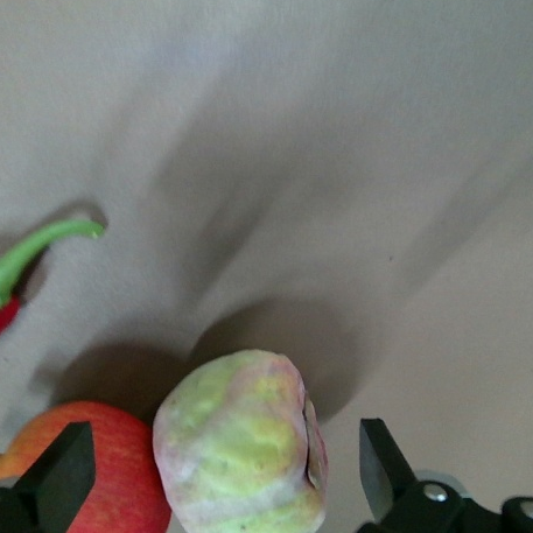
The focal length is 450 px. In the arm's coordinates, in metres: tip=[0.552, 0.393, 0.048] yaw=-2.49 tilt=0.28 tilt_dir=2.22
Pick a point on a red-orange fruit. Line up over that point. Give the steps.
Red-orange fruit: pixel (103, 472)
Spot straight below the gripper: (227, 428)
Error right in the picture ≈ -0.045 m
Error up in the picture ≈ -0.015 m
Picture right, in the arm's axes = (cos(yaw), sin(yaw)) = (cos(-2.49), sin(-2.49)) = (-0.795, -0.606)
Picture up, in the arm's axes = (-sin(yaw), cos(yaw)) = (0.606, -0.795)
Move = error right * picture right + error up * picture up = -0.045 * (-0.795, -0.606) + (-0.015) * (0.606, -0.795) = (0.027, 0.039) m
Goal = tip + move = (0.552, 0.393) + (0.027, 0.039) = (0.579, 0.432) m
Length of the move = sqrt(0.027^2 + 0.039^2) = 0.047 m
Lined up already (within 0.02 m)? 0.047 >= 0.02, so no
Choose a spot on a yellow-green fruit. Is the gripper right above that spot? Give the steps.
Yellow-green fruit: pixel (237, 449)
Spot straight below the gripper: (227, 428)
Error right in the picture ≈ 0.004 m
Error up in the picture ≈ -0.001 m
Picture right, in the arm's axes = (cos(yaw), sin(yaw)) = (cos(-2.49), sin(-2.49)) = (-0.795, -0.606)
Picture up, in the arm's axes = (-sin(yaw), cos(yaw)) = (0.606, -0.795)
Move = error right * picture right + error up * picture up = 0.004 * (-0.795, -0.606) + (-0.001) * (0.606, -0.795) = (-0.004, -0.002) m
Goal = tip + move = (0.552, 0.393) + (-0.004, -0.002) = (0.548, 0.391) m
Length of the move = sqrt((-0.004)^2 + (-0.002)^2) = 0.004 m
Lined up (within 0.02 m)? 0.004 < 0.02, so yes
